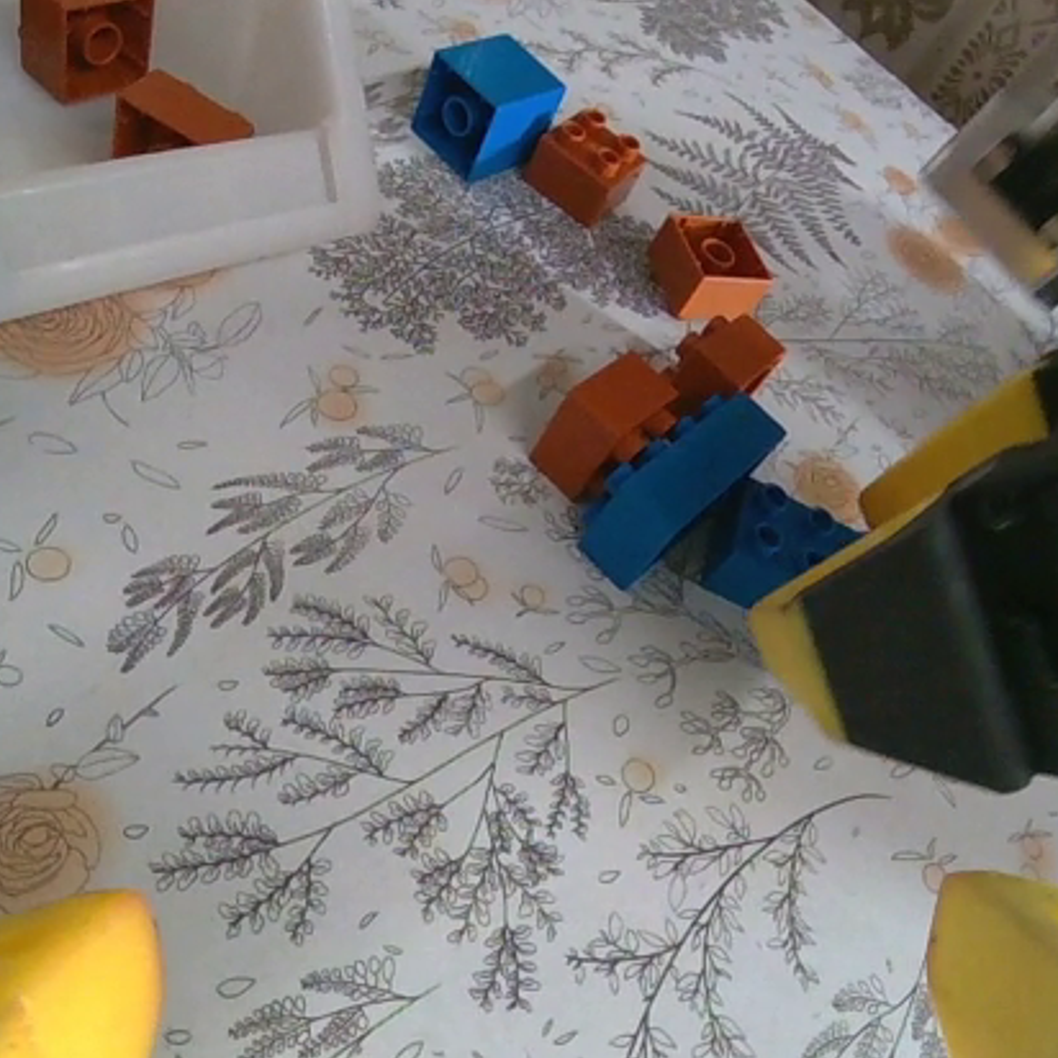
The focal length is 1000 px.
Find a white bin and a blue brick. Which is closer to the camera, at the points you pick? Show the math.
White bin: at (29, 224), depth ≈ 22.0 cm
Blue brick: at (491, 101), depth ≈ 33.2 cm
Compare the depths: 22.0 < 33.2
Answer: white bin
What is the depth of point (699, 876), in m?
0.243
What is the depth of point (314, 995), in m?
0.198
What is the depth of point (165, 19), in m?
0.305
